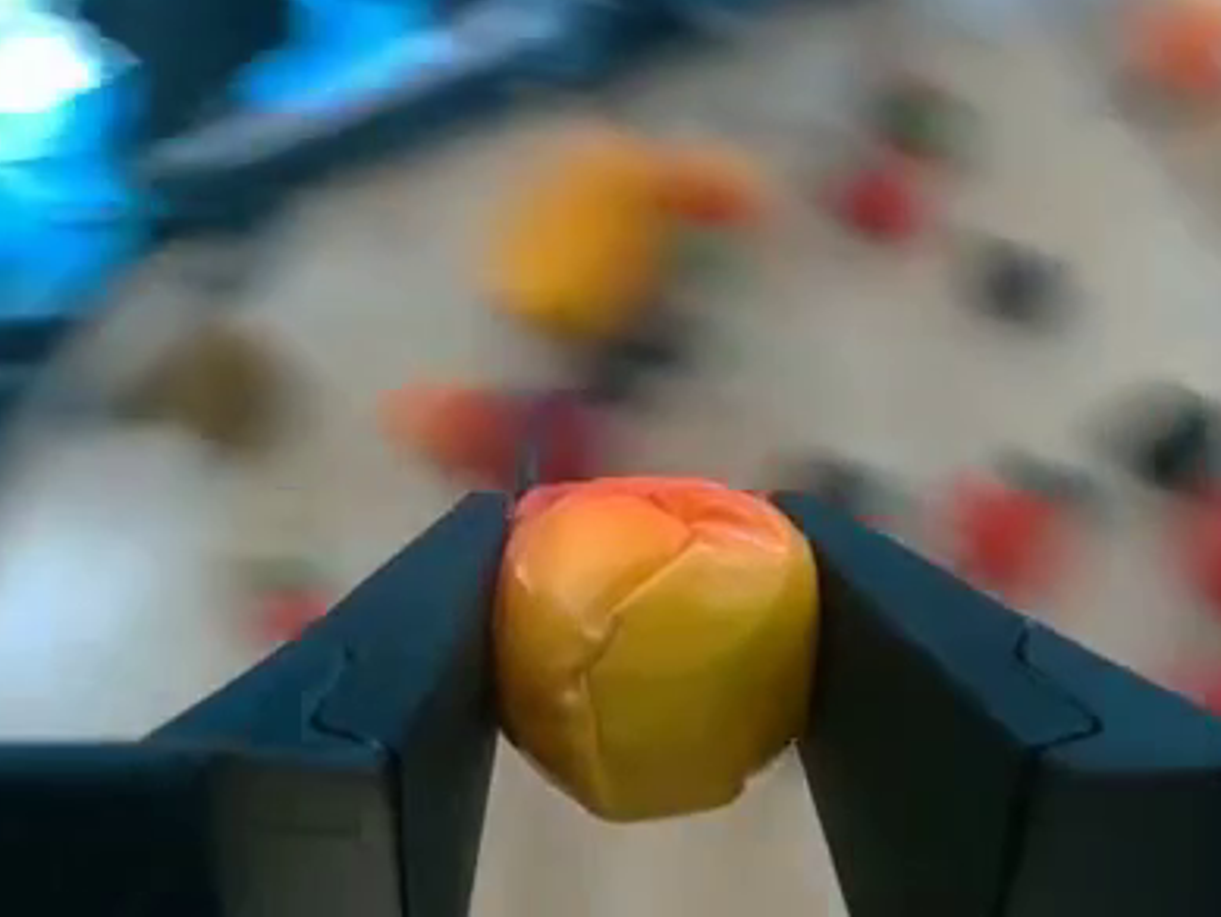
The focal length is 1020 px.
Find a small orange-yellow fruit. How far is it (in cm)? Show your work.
Location: (654, 642)
Endpoints: (656, 478), (656, 818)
Size in the image = 818 − 478 = 340 px
Physical size ≈ 2.8 cm
Depth = focal length × physical size / size in the image = 1020 × 2.8 / 340 = 8.4 cm
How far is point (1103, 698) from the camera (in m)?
0.064
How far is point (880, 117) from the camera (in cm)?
39.4
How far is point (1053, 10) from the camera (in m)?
0.419
